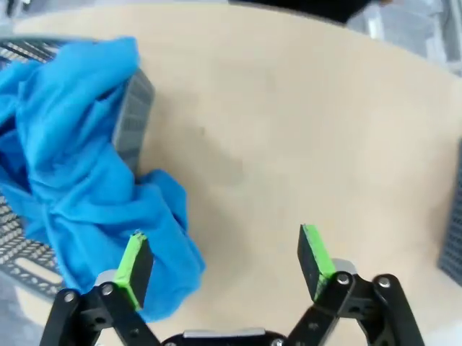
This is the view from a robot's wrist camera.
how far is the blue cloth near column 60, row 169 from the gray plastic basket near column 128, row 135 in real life 80mm
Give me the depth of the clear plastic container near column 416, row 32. 1117mm
